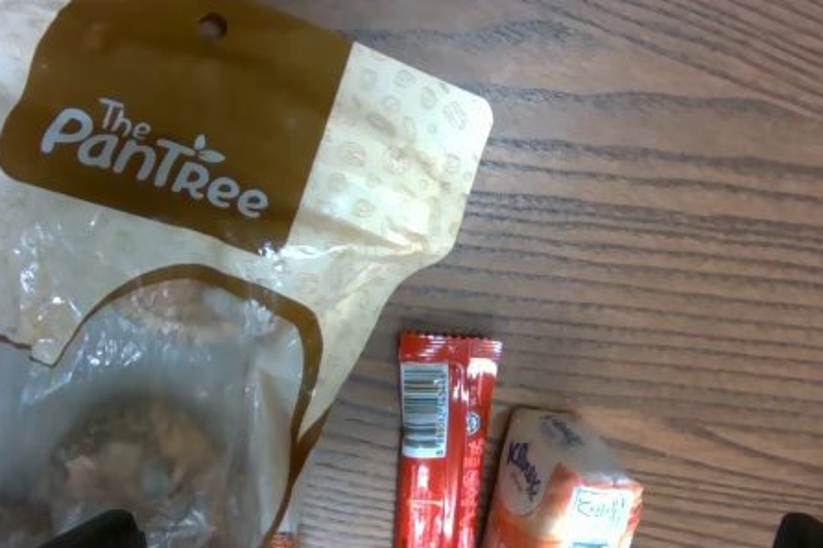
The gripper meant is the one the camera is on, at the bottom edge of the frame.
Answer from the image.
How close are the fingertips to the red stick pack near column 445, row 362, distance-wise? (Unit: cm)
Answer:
10.3
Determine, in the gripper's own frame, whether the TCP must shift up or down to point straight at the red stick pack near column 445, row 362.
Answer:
down
